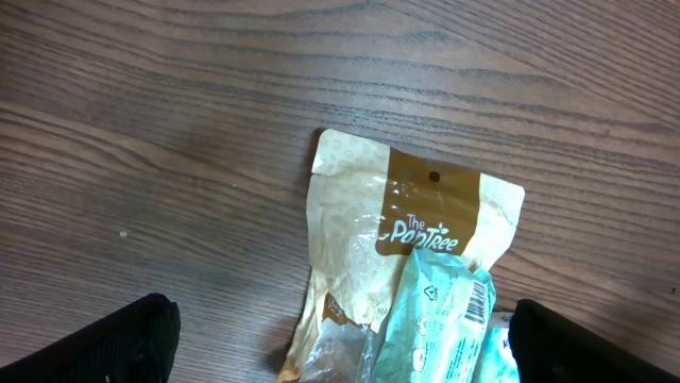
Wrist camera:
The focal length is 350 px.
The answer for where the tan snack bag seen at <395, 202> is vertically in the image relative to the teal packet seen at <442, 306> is up.
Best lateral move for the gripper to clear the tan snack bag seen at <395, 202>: left.
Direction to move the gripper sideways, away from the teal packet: left.
